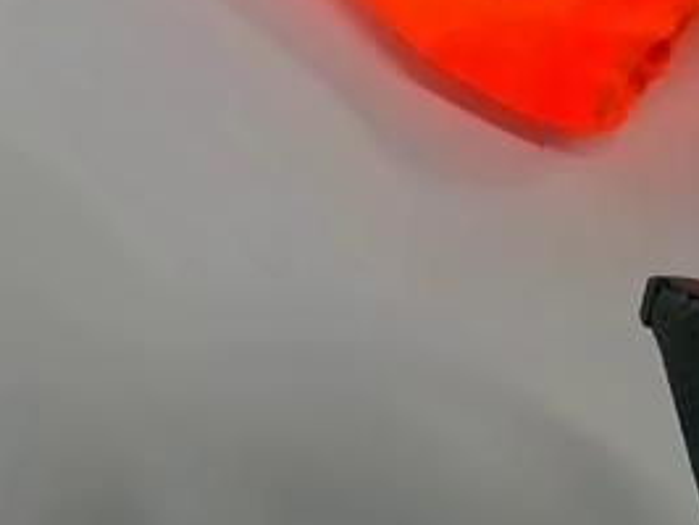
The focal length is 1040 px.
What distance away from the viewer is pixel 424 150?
0.214 meters

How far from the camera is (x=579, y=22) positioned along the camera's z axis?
0.217 meters

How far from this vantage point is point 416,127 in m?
0.220

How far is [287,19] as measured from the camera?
0.853 feet

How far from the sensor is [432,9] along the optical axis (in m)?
0.236

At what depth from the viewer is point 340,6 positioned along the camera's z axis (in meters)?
0.261

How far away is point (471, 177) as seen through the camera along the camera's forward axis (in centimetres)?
20.5

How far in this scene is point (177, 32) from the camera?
261mm

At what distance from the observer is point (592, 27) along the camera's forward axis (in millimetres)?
214
